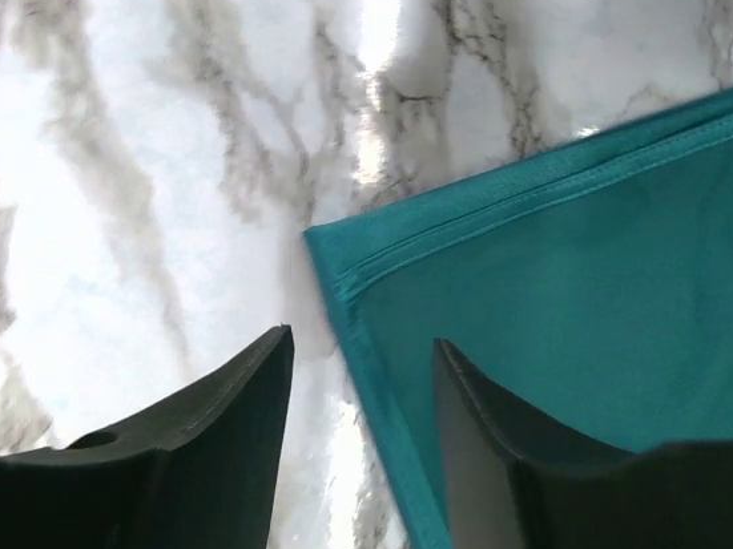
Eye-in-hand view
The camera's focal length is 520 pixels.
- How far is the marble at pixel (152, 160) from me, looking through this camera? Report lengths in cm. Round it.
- 21 cm
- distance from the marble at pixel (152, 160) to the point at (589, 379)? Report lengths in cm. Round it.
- 19 cm
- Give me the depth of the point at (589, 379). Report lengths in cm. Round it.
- 20 cm
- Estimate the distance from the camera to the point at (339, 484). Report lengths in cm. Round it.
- 21 cm
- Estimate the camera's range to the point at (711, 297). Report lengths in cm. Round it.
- 20 cm
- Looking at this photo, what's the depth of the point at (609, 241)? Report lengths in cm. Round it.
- 20 cm
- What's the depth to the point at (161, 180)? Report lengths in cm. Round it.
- 21 cm
